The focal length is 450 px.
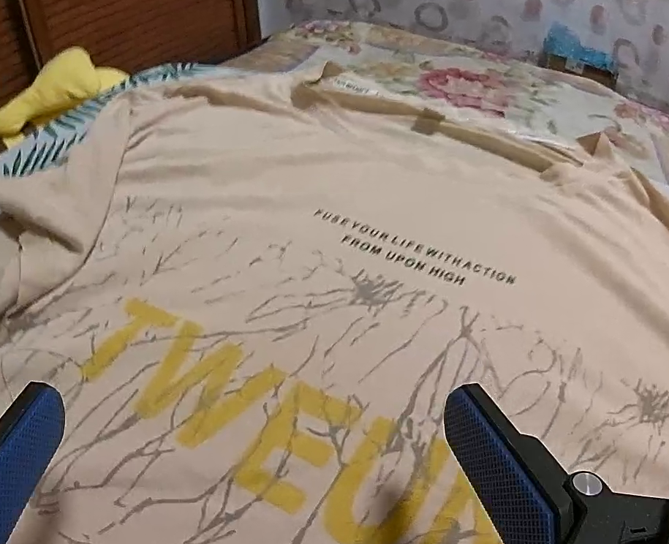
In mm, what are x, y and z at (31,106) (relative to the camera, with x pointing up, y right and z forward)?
(252, -446, 537)

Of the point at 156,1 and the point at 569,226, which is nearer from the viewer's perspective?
the point at 569,226

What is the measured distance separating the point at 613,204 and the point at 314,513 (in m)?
0.271

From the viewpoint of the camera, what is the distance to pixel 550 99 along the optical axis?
1.060 m

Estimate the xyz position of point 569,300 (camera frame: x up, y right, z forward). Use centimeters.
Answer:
(-1.5, 12.4, 21.5)

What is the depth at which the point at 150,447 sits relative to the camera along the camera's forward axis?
0.158 meters

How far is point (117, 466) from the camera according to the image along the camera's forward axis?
15.0 cm

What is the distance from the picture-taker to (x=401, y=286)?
223mm

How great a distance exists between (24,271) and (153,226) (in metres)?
0.084

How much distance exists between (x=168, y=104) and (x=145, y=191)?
0.130 metres

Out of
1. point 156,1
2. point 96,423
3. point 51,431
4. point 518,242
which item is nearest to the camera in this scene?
point 51,431

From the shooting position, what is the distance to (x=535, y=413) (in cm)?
17.2

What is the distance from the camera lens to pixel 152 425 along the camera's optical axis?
0.165 m

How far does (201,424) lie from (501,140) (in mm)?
283

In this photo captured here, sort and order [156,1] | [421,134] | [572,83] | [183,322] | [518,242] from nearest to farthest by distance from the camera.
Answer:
1. [183,322]
2. [518,242]
3. [421,134]
4. [156,1]
5. [572,83]

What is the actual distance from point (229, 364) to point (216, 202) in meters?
0.116

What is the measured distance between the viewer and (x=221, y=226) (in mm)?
252

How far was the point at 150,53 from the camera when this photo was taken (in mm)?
965

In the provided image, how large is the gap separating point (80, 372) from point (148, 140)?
0.674ft

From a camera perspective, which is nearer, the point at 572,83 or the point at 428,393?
the point at 428,393

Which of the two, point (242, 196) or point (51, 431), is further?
point (242, 196)

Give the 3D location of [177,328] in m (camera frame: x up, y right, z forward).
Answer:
(-0.027, -0.072, 0.201)

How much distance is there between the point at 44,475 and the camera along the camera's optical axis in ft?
0.464
